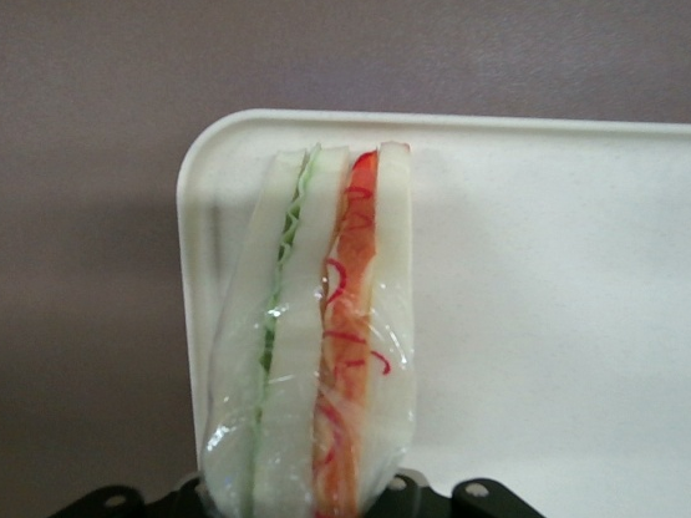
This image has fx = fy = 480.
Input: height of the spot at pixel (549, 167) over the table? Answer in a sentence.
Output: It's 0.000 meters up.
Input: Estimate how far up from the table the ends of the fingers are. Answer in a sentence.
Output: The tips are 0.055 meters up.
